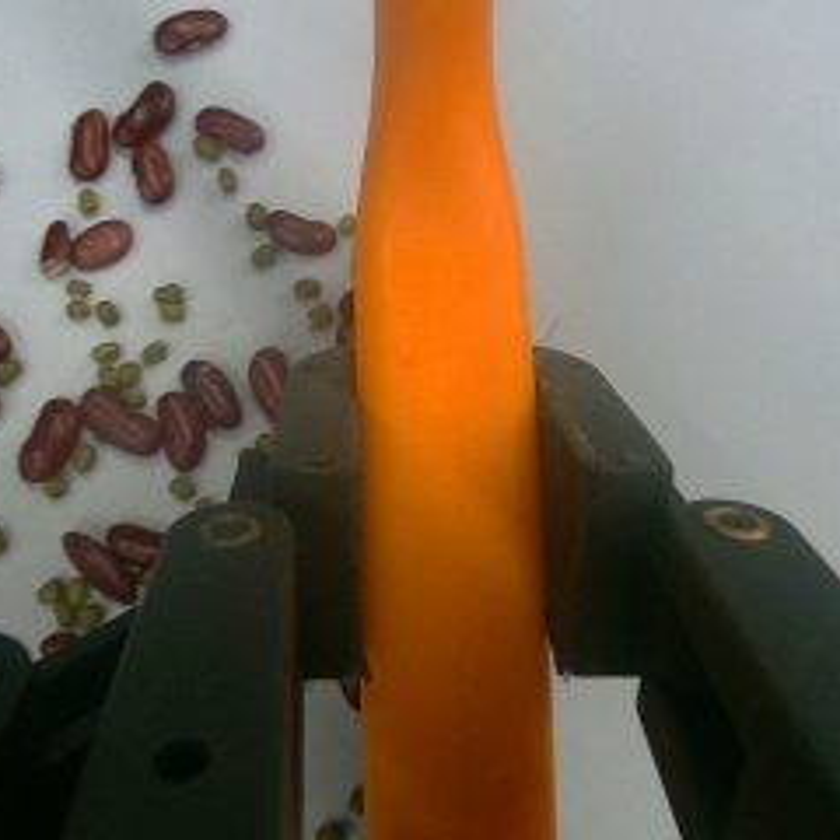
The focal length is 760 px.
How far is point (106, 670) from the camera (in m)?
0.070
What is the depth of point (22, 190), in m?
0.155
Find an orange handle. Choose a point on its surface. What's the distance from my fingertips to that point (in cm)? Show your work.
Where the fingertips would meet: at (439, 478), depth ≈ 11.2 cm
Orange handle: at (446, 386), depth ≈ 8.2 cm
Ahead = object depth − fingertip depth = 8.2 − 11.2 = -3.0 cm
Right of the fingertips ≈ -0.2 cm
Down from the fingertips ≈ -1.2 cm
Total distance = √(ahead² + right² + down²) = √((-3.0)² + (-0.2)² + (-1.2)²) = 3.2 cm
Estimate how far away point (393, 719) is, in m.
0.081
